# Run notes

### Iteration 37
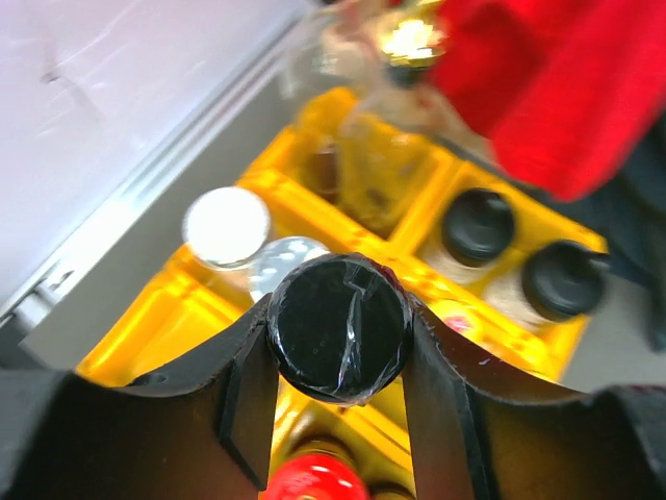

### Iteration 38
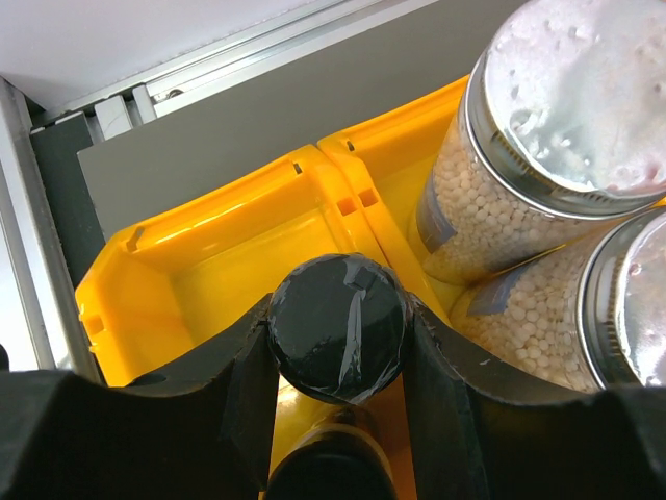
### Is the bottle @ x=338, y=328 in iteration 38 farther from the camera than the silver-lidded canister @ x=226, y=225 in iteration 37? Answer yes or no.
No

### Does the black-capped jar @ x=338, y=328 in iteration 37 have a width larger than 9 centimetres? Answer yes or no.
No

